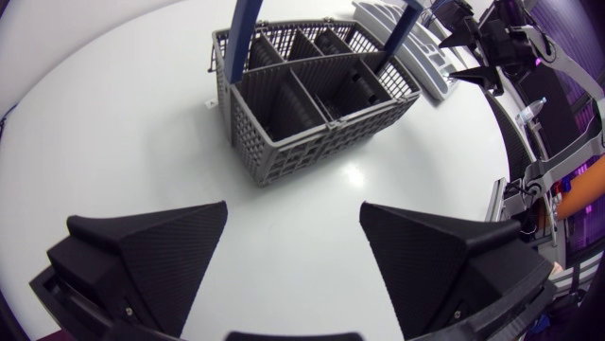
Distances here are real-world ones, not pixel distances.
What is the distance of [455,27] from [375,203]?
142.4 centimetres

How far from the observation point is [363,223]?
0.337 ft

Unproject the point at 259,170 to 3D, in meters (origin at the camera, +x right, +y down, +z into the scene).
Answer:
(-0.031, 0.015, 0.193)

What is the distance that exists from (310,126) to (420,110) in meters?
0.345

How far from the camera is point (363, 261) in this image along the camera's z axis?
24.2 cm

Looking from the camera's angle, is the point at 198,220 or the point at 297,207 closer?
the point at 198,220

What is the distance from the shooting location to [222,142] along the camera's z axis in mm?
265

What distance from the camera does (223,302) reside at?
18.5cm

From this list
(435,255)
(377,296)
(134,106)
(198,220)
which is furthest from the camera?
(134,106)

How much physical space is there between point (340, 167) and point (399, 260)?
22.8 cm

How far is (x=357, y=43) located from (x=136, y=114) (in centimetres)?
34.4

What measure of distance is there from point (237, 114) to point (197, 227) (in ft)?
0.400

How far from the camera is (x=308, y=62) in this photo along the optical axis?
201 millimetres

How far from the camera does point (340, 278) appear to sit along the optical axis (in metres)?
0.226

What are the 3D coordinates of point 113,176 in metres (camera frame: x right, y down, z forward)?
(-0.233, 0.029, 0.205)

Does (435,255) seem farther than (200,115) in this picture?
No

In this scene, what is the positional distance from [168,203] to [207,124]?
0.115m

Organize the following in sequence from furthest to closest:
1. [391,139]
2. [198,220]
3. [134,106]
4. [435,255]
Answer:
[391,139], [134,106], [198,220], [435,255]

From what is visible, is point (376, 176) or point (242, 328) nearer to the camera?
point (242, 328)

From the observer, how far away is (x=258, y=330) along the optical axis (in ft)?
0.587

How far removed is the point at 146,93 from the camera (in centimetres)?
26.5

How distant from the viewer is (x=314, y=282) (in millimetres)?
219

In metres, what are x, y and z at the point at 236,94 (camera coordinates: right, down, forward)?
(-0.044, -0.047, 0.159)
